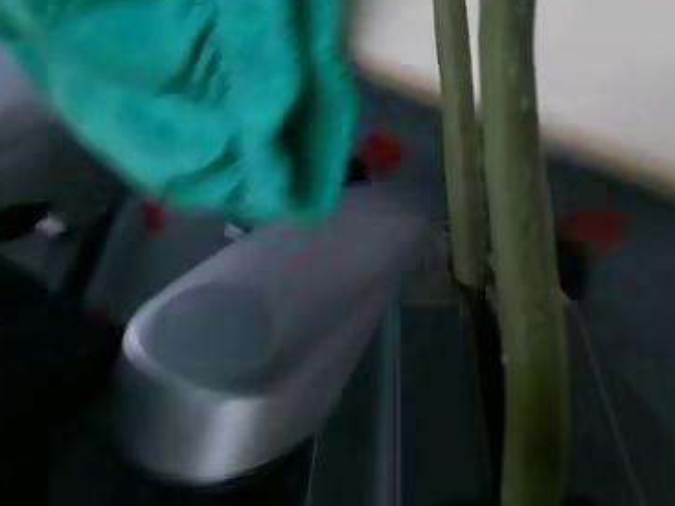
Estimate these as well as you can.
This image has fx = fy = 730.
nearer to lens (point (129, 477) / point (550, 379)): point (550, 379)
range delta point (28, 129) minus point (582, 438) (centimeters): 36
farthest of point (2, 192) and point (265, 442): point (2, 192)
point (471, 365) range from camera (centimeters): 7
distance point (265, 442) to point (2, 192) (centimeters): 23
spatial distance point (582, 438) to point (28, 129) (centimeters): 43
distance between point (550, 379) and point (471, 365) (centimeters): 1
